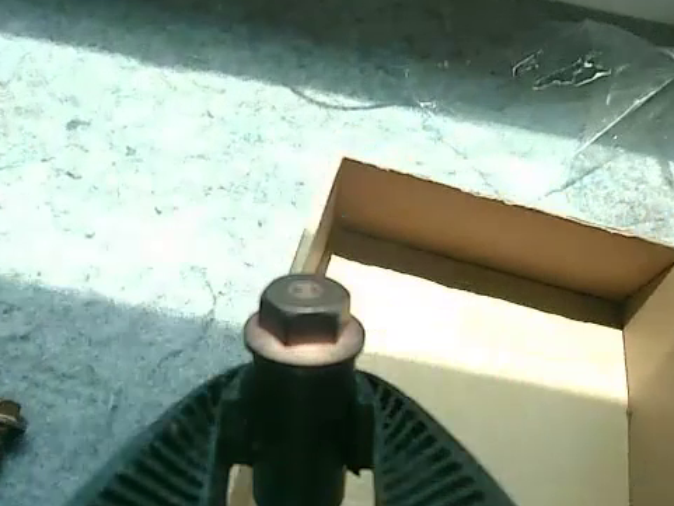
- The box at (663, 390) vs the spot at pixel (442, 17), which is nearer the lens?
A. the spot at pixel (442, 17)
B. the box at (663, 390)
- B
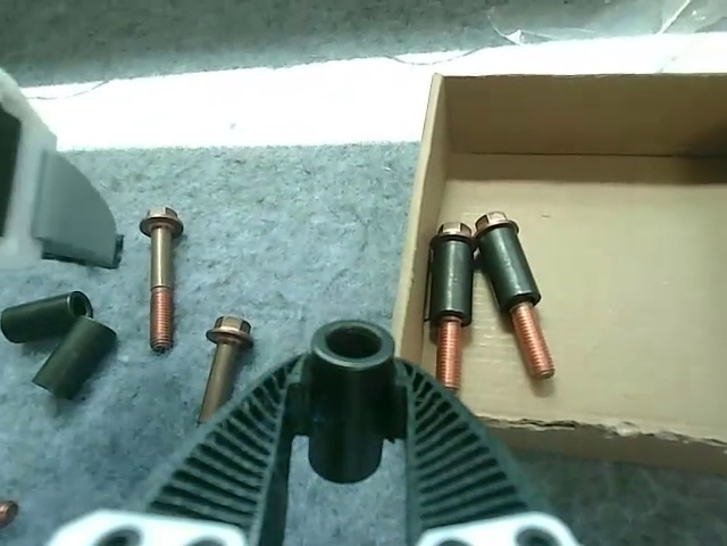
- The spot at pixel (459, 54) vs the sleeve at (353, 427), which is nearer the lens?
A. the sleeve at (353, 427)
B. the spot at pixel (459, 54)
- A
